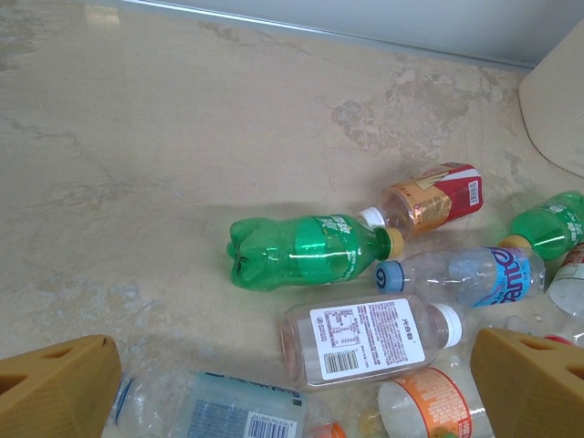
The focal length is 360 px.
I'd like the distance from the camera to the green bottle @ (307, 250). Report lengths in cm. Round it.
around 29 cm
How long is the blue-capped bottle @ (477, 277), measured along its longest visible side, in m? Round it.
around 0.16 m
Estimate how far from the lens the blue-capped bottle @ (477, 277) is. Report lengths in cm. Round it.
around 32 cm
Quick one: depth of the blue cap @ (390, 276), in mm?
around 325 mm
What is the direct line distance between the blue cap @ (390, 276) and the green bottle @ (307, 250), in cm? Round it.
around 9 cm
